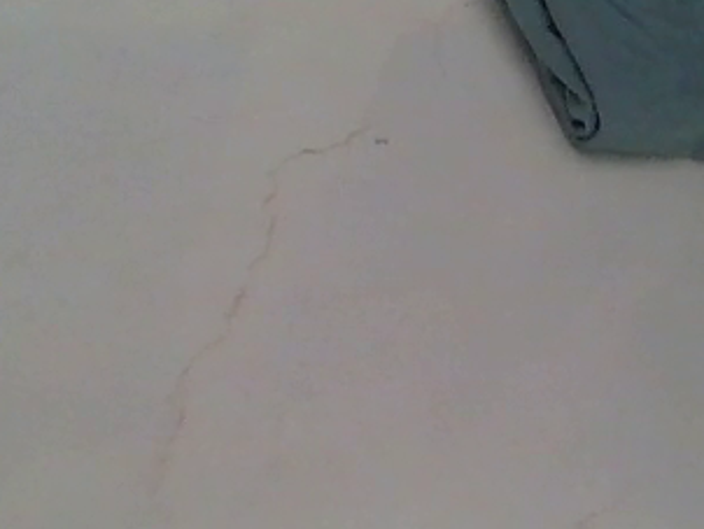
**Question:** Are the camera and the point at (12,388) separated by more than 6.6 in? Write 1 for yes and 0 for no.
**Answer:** 1

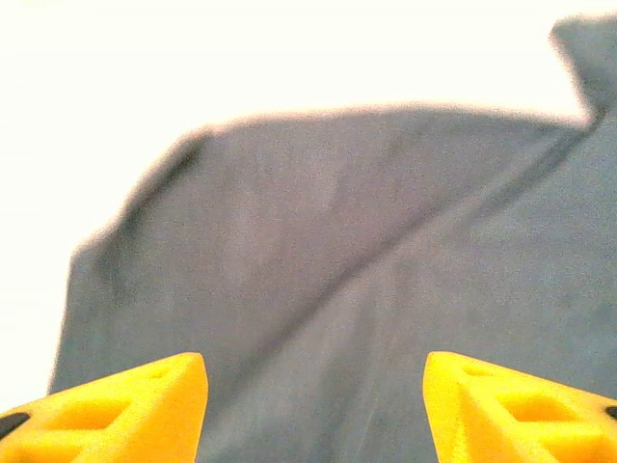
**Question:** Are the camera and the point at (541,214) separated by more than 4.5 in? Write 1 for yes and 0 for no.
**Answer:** 1

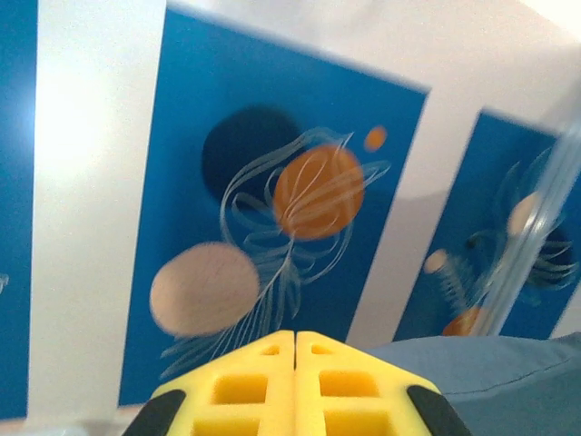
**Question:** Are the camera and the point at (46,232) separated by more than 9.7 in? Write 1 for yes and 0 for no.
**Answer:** 1

